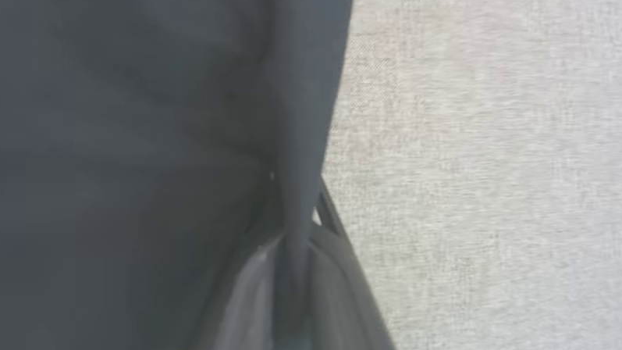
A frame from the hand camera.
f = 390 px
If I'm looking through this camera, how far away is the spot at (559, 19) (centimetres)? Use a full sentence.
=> The distance between the lens and the spot at (559, 19) is 22.2 cm.
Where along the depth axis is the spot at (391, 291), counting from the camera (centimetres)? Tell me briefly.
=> The depth of the spot at (391, 291) is 17.9 cm.
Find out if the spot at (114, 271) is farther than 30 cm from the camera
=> No
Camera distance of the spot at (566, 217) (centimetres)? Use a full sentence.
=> The range from the camera to the spot at (566, 217) is 22.0 cm.
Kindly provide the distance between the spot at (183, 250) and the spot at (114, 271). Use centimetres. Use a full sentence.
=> The estimated distance from the spot at (114, 271) to the spot at (183, 250) is 2.5 cm.
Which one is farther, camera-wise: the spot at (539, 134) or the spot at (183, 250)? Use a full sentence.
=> Between the spot at (539, 134) and the spot at (183, 250), the object deeper in the scene is the spot at (539, 134).
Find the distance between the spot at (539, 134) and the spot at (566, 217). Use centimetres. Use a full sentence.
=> The actual distance between the spot at (539, 134) and the spot at (566, 217) is close to 4.7 cm.
